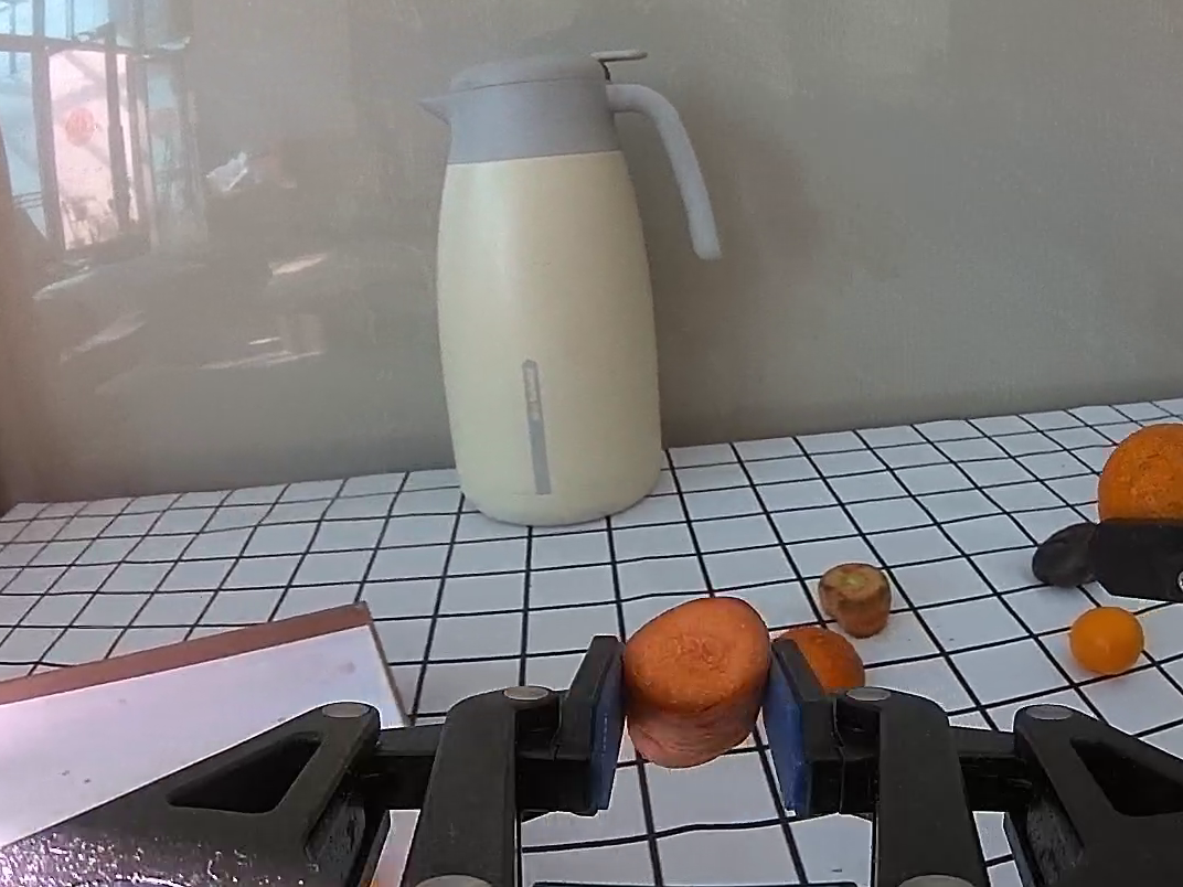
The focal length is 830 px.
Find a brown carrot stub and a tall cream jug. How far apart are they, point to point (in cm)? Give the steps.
Brown carrot stub: pixel (699, 661), depth ~ 14.0 cm
Tall cream jug: pixel (545, 302), depth ~ 43.8 cm
Gap in the image plane ~ 14.5 cm
Depth gap = 43.8 - 14.0 = 29.8 cm
Total distance = sqrt(gap in the image plane**2 + depth gap**2) = sqrt(14.5**2 + 29.8**2) = 33.1 cm
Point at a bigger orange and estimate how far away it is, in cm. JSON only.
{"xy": [1165, 471], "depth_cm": 17.7}
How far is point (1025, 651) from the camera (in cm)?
35.0
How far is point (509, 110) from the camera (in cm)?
40.8
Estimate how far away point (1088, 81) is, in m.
0.56
